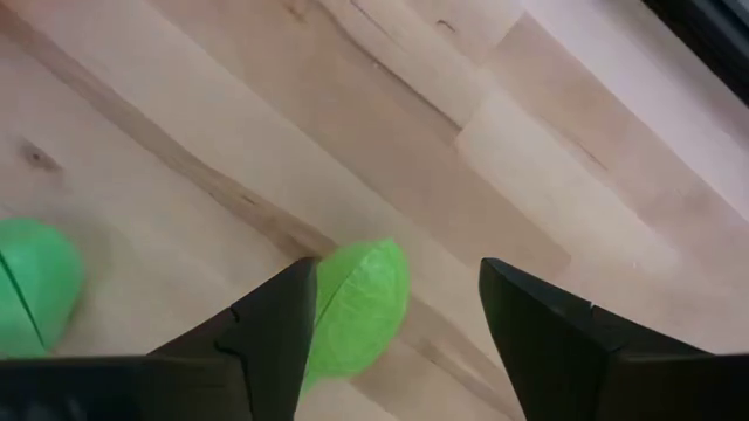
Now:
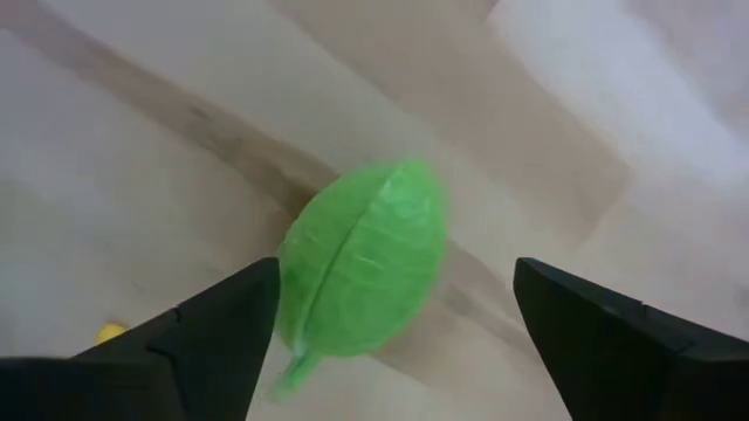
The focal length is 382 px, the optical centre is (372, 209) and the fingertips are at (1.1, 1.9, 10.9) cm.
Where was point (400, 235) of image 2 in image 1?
[371, 292]
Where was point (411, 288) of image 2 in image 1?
[379, 329]
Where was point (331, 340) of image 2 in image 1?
[323, 360]
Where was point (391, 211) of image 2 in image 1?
[366, 275]
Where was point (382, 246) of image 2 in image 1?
[358, 298]
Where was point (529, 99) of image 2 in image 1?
[485, 199]
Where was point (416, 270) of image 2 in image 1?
[381, 317]
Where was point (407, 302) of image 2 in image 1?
[377, 339]
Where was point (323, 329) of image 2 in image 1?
[318, 351]
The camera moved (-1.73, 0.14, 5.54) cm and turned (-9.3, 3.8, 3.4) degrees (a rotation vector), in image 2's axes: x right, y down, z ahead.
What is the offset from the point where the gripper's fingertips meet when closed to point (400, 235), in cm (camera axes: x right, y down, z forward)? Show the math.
Match in image 1: (371, 292)
Lens distortion: small
Corrected for the turn = (371, 292) rotated by (9.3, -3.8, -3.4) degrees = (349, 230)
Disparity in x = 349 - 400 = -51 px
Pixels from centre = 349 - 372 = -23 px
Depth = (focal length * move right - pixels from centre * move ahead) / disparity = (382 * (-1.73) - (-23) * 5.54) / (-51) = (-660.86 - (-127.42)) / (-51) = -533.44 / (-51) = 10.5 cm
Right of the camera = (x - centre x) * depth / focal length = (400 - 372) * 10.5 / 382 = 0.8 cm
Down from the camera = (y - centre y) * depth / focal length = (235 - 209) * 10.5 / 382 = 0.7 cm
From the fingertips = (right, down, depth) - fingertips = (0.8, 0.7, 10.5) - (1.1, 1.9, 10.9) = (-0.3, -1.2, -0.4) cm
Would closing now pinch that exact spot? maybe
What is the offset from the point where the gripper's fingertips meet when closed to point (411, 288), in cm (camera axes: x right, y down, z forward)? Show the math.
Match in image 1: (379, 329)
Lens distortion: small
Corrected for the turn = (379, 329) rotated by (9.3, -3.8, -3.4) degrees = (359, 264)
Disparity in x = 359 - 411 = -52 px
Pixels from centre = 359 - 372 = -13 px
Depth = (focal length * move right - pixels from centre * move ahead) / disparity = (382 * (-1.73) - (-13) * 5.54) / (-52) = (-660.86 - (-72.02)) / (-52) = -588.84 / (-52) = 11.3 cm
Right of the camera = (x - centre x) * depth / focal length = (411 - 372) * 11.3 / 382 = 1.2 cm
Down from the camera = (y - centre y) * depth / focal length = (288 - 209) * 11.3 / 382 = 2.3 cm
From the fingertips = (right, down, depth) - fingertips = (1.2, 2.3, 11.3) - (1.1, 1.9, 10.9) = (0.1, 0.4, 0.4) cm
Would closing now pinch that exact spot? yes
